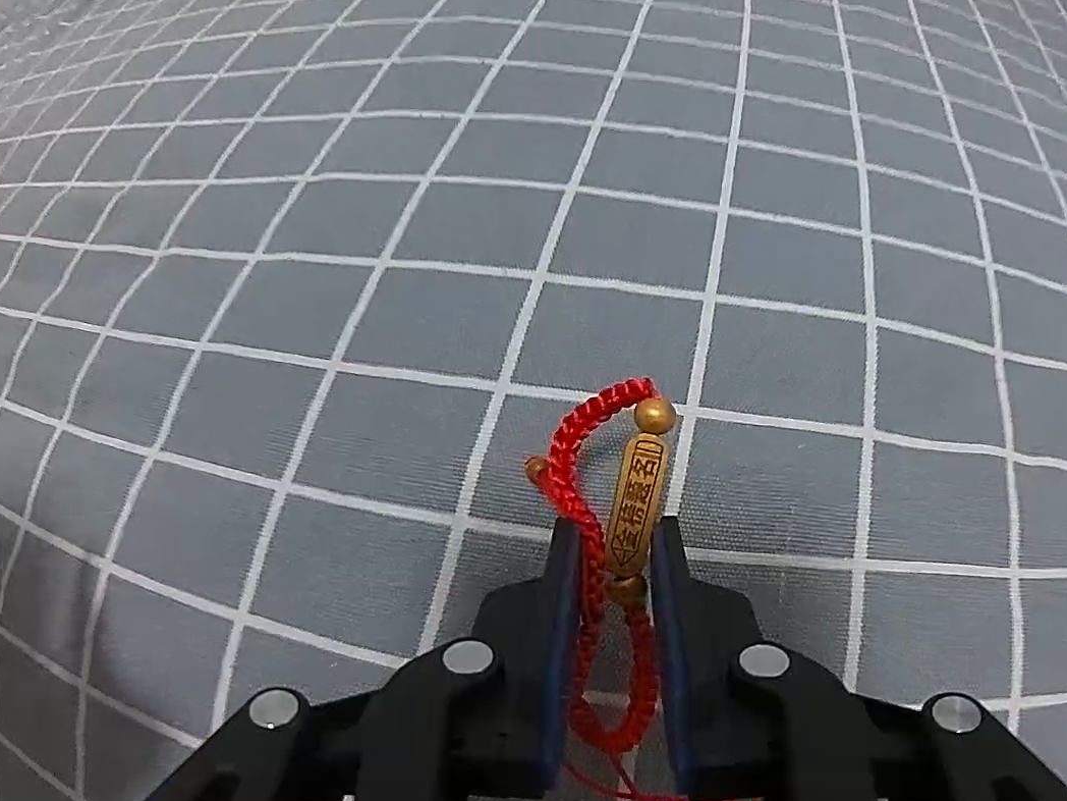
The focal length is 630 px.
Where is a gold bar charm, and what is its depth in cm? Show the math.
Position in the image: (642, 477)
Edges: (619, 578), (660, 397)
Size in pixels = √((660 - 619)² + (578 - 397)²) = 186 px
True size ≈ 3.6 cm
Distance from the camera = focal length × true size / size in pixels = 630 × 3.6 / 186 = 12.2 cm
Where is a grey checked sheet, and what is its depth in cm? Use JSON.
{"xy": [415, 100], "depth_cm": 22.1}
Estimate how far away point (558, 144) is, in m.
0.209
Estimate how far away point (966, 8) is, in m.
0.303
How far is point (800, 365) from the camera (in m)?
0.171
